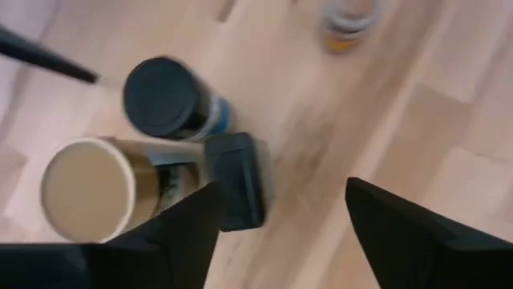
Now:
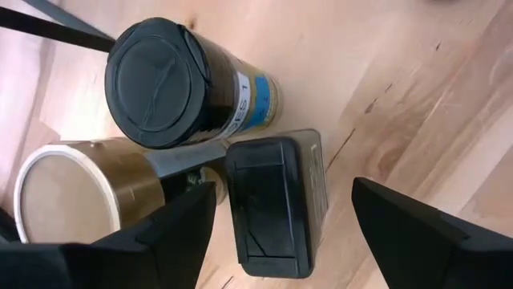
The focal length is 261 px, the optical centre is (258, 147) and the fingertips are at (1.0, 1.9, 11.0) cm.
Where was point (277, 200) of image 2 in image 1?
[238, 174]
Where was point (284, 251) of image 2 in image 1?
[245, 209]
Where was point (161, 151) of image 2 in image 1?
[157, 144]
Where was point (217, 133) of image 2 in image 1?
[194, 134]
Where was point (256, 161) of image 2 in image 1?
[225, 148]
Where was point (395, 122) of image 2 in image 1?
[316, 133]
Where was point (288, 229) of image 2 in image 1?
[246, 192]
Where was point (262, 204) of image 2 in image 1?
[228, 178]
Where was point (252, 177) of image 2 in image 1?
[221, 160]
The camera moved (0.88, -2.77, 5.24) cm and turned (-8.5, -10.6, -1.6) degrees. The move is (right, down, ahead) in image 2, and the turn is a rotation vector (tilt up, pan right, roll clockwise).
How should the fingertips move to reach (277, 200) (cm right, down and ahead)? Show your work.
Same point in image 1: (238, 174)
Lens distortion: small
Corrected for the turn = (238, 174) rotated by (8.5, 10.6, 1.6) degrees = (286, 135)
Parallax in y = 135 − 200 = -65 px
Pixels from centre = 135 − 147 = -12 px
Depth = (focal length × move down − pixels from centre × move ahead) / parallax = (261 × (-2.77) − (-12) × 5.24) / (-65) = (-722.97 − (-62.88)) / (-65) = -660.09 / (-65) = 10.2 cm
Right of the camera = (x − centre x) × depth / focal length = (277 − 258) × 10.2 / 261 = 0.7 cm
Down from the camera = (y − centre y) × depth / focal length = (200 − 147) × 10.2 / 261 = 2.1 cm
Offset = (right, down, depth) − fingertips = (0.7, 2.1, 10.2) − (1.0, 1.9, 11.0) = (-0.3, 0.2, -0.8) cm
Between the fingers? yes
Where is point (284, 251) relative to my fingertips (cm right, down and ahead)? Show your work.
Same point in image 1: (245, 209)
Lens distortion: small
Corrected for the turn = (245, 209) rotated by (8.5, 10.6, 1.6) degrees = (292, 170)
Parallax in y = 170 − 251 = -81 px
Pixels from centre = 170 − 147 = 23 px
Depth = (focal length × move down − pixels from centre × move ahead) / parallax = (261 × (-2.77) − 23 × 5.24) / (-81) = (-722.97 − 120.52) / (-81) = -843.49 / (-81) = 10.4 cm
Right of the camera = (x − centre x) × depth / focal length = (284 − 258) × 10.4 / 261 = 1.0 cm
Down from the camera = (y − centre y) × depth / focal length = (251 − 147) × 10.4 / 261 = 4.1 cm
Offset = (right, down, depth) − fingertips = (1.0, 4.1, 10.4) − (1.0, 1.9, 11.0) = (0.0, 2.2, -0.6) cm
Between the fingers? no
